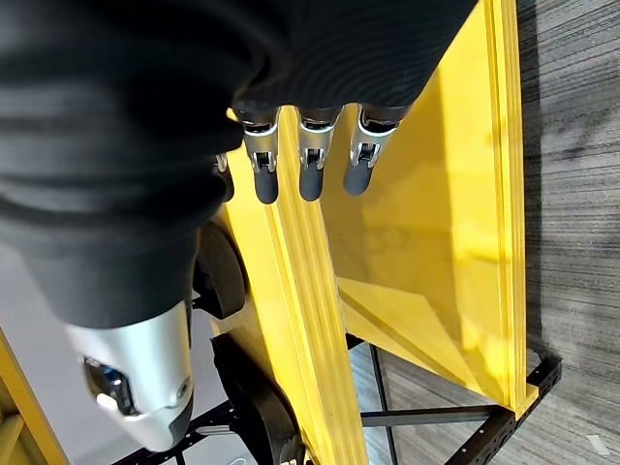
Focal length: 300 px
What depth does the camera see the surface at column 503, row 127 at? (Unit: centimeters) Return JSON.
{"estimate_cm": 38.2}
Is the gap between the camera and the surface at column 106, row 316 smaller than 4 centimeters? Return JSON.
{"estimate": false}
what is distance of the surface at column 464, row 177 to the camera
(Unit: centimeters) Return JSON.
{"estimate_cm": 43.8}
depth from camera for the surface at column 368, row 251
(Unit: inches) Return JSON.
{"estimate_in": 25.9}
